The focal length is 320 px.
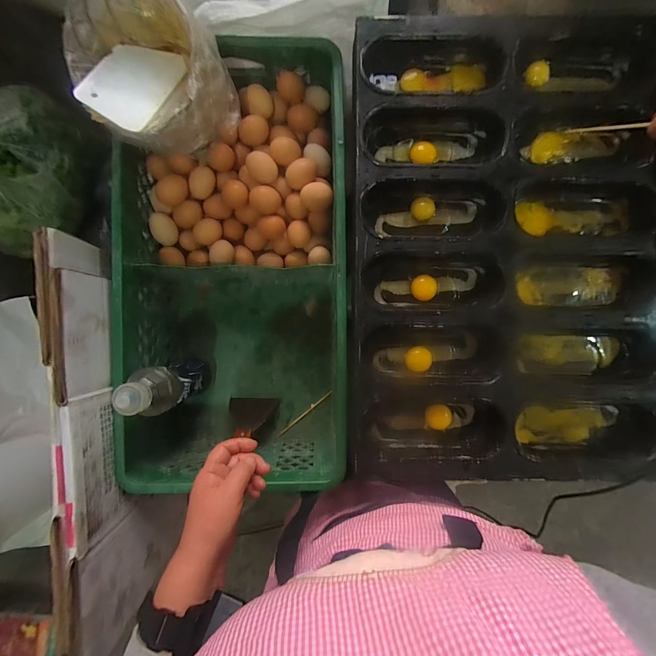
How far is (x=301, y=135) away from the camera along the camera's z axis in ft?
1.823

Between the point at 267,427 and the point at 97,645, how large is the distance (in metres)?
0.341

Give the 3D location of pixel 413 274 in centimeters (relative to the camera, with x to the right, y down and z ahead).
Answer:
(11.9, -7.6, 44.9)

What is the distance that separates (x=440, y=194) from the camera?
17.89 inches

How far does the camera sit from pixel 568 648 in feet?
0.519

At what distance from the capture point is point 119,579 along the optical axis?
443 millimetres

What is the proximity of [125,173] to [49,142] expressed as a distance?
82.1 cm

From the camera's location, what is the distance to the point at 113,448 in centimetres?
44.4

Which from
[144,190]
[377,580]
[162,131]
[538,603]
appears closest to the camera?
[538,603]

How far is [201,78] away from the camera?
389 mm

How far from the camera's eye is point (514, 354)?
1.425 feet

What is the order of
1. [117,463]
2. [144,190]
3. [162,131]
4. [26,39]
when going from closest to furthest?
[162,131] → [117,463] → [144,190] → [26,39]

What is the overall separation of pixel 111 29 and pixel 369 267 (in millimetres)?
459

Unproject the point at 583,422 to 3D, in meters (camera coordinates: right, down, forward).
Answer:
(0.355, 0.131, 0.445)

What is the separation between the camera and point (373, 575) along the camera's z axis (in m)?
0.215

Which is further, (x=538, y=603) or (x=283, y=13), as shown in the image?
(x=283, y=13)

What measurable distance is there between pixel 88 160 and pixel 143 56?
2.959 ft

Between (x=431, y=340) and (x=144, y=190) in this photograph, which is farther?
(x=144, y=190)

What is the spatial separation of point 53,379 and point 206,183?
34.7 centimetres

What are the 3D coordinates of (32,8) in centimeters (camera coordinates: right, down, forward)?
(-106.0, -114.6, 114.7)

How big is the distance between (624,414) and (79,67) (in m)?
0.853

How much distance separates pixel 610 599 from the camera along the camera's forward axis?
179mm

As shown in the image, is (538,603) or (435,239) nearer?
(538,603)
